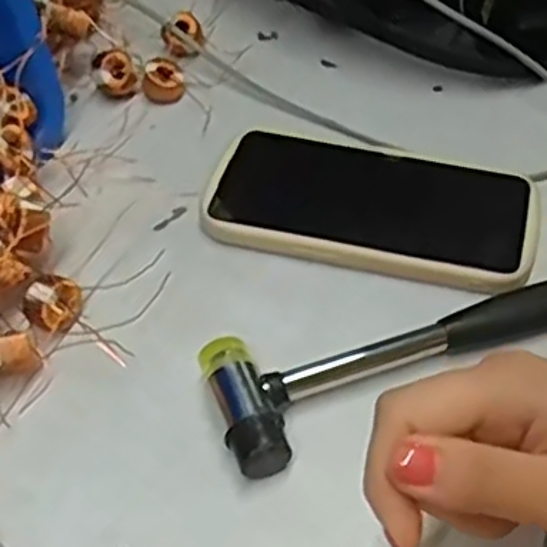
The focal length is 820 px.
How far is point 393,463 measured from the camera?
23.7 centimetres

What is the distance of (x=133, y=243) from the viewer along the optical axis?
1.401 ft

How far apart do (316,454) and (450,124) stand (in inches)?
9.59

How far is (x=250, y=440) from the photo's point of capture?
32.7cm

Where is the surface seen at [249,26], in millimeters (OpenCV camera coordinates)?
(-15, -161, 544)

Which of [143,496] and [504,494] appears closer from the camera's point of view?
[504,494]

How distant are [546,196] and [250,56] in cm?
19.8

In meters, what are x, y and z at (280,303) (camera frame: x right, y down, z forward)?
(0.004, 0.015, 0.400)

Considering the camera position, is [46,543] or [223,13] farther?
[223,13]

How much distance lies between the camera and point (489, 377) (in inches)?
9.55

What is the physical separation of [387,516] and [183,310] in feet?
0.589

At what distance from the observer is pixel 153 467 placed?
0.344 m

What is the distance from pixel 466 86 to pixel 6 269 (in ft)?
0.934

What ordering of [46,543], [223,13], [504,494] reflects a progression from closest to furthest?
[504,494] → [46,543] → [223,13]

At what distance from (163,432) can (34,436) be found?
54 mm

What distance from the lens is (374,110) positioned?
0.502 meters

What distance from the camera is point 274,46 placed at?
52.9cm

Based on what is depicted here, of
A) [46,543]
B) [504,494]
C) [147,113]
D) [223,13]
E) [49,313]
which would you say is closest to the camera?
[504,494]

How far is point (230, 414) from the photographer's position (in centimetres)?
33.5

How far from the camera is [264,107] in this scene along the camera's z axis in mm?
489

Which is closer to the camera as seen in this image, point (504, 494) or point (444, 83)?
point (504, 494)

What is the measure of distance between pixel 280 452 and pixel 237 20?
1.058ft

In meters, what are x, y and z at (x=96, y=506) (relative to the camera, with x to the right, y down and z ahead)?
(-0.070, 0.093, 0.336)
